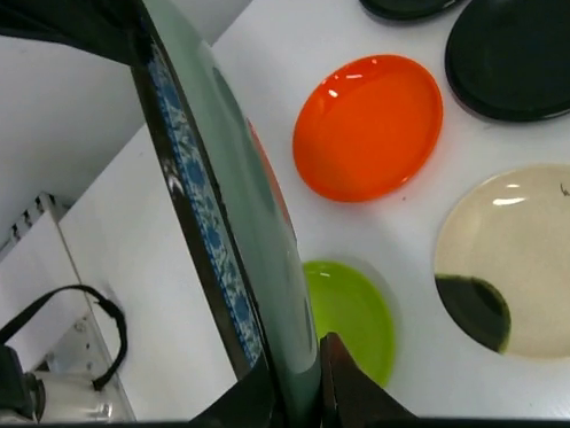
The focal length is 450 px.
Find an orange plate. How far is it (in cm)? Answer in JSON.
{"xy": [368, 126], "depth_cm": 43.9}
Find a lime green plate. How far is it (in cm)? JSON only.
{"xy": [350, 309], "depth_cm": 40.1}
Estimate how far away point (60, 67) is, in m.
0.567
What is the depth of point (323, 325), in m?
0.411
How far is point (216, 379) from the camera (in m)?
0.457
